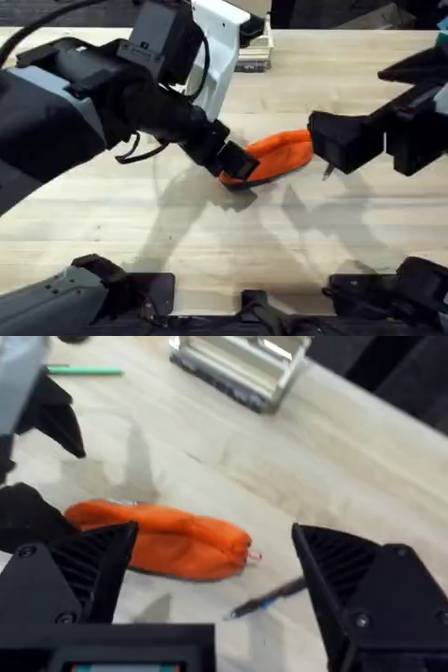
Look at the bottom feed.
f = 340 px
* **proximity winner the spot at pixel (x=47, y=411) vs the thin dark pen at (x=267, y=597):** spot at pixel (x=47, y=411)
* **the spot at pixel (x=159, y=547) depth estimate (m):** 0.40
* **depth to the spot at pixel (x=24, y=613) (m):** 0.11
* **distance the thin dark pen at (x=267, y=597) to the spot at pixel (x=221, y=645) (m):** 0.09
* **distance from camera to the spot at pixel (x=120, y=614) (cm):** 43
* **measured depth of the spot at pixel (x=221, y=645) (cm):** 44
